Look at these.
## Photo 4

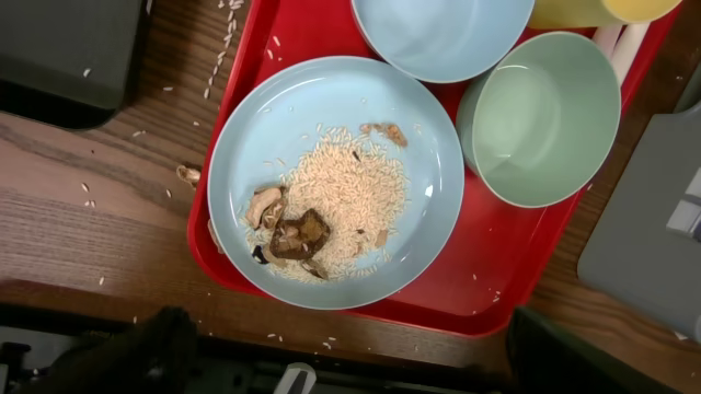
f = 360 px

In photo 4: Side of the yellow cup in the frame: right.
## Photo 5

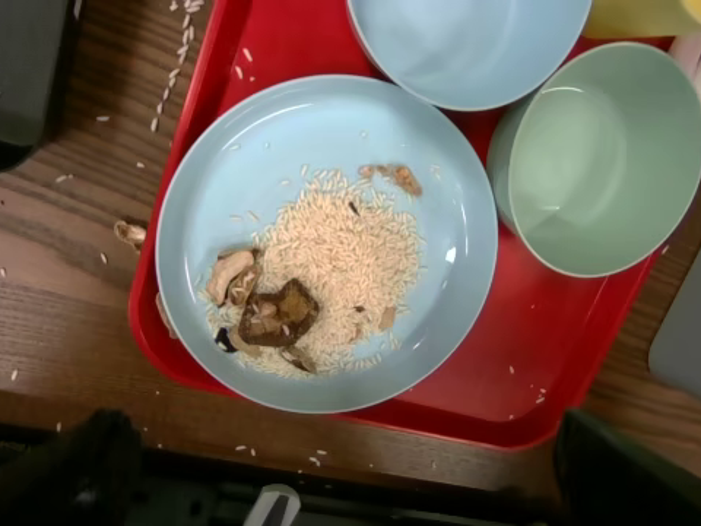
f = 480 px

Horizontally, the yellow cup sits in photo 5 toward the right.
